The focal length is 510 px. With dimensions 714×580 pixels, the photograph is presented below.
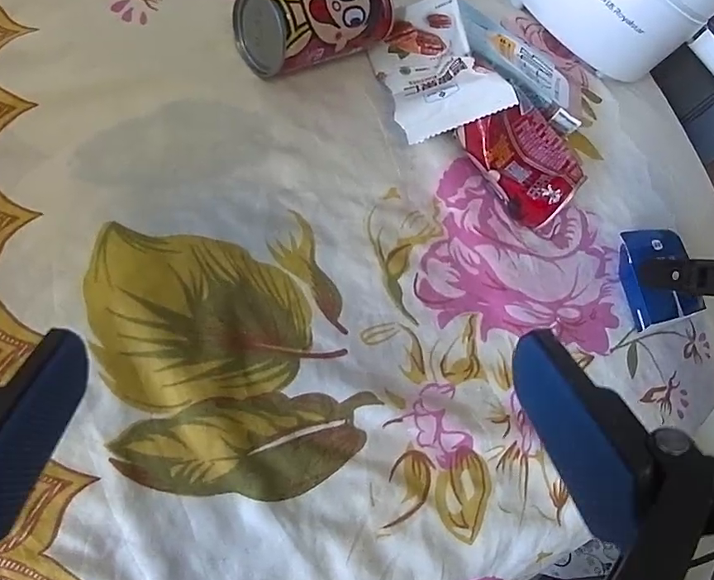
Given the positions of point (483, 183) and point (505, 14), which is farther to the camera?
point (505, 14)

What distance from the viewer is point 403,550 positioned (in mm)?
223

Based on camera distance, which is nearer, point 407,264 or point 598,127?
point 407,264

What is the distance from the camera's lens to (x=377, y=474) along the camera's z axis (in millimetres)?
229

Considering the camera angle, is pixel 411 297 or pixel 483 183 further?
pixel 483 183

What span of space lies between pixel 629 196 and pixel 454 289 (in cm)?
20.8

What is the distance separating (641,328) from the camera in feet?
1.017

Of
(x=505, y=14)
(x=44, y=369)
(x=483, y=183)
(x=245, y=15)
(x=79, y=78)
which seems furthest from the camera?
(x=505, y=14)

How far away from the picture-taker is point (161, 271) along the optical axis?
8.41 inches

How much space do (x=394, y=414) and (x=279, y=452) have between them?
5.8 centimetres

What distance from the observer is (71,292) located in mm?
194

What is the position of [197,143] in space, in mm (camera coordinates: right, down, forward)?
(-80, -72, 238)

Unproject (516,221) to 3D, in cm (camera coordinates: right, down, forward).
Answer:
(10.0, -3.9, 30.4)

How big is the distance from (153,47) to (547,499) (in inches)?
13.32

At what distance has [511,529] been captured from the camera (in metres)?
0.247

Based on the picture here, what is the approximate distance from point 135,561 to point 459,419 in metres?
0.166

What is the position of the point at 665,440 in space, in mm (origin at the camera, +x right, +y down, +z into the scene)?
(55, 29, 76)

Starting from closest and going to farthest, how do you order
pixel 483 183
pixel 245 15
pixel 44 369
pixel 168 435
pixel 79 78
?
pixel 44 369 → pixel 168 435 → pixel 79 78 → pixel 245 15 → pixel 483 183

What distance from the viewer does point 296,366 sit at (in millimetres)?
228

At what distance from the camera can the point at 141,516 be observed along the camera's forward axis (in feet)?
0.596

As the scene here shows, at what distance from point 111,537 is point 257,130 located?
0.691 feet

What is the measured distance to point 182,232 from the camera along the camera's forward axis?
0.731 ft

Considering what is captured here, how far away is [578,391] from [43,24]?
0.976 feet
